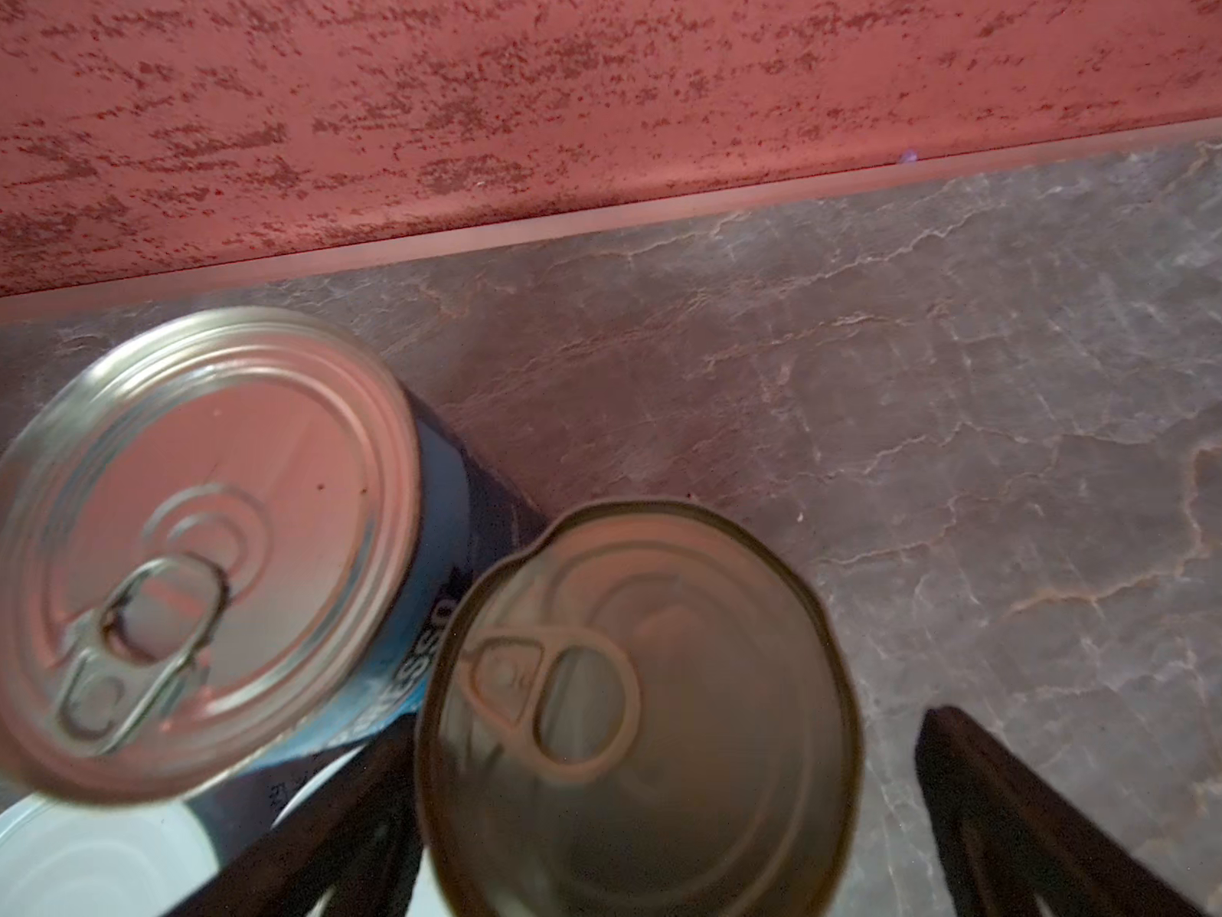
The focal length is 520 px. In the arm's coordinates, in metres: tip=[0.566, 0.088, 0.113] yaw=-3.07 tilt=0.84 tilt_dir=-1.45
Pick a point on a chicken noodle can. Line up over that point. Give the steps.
Chicken noodle can: at (230, 535)
Spot straight below the gripper: (675, 742)
Gap right in the image ≈ -0.084 m
Gap up in the image ≈ 0.033 m
Image right, in the arm's axes = (cos(yaw), sin(yaw)) = (cos(-3.07), sin(-3.07)) = (-0.997, -0.072)
Image up, in the arm's axes = (-sin(yaw), cos(yaw)) = (0.072, -0.997)
Move = gap right · image right + gap up · image up = -0.084 · (-0.997, -0.072) + 0.033 · (0.072, -0.997) = (0.086, -0.027) m
New position = tip + move = (0.566, 0.088) + (0.086, -0.027) = (0.652, 0.061) m
Length of the move = √(0.086² + (-0.027)²) = 0.090 m
Lined up before the move (within 0.02 m)? 0.090 ≥ 0.02, so no
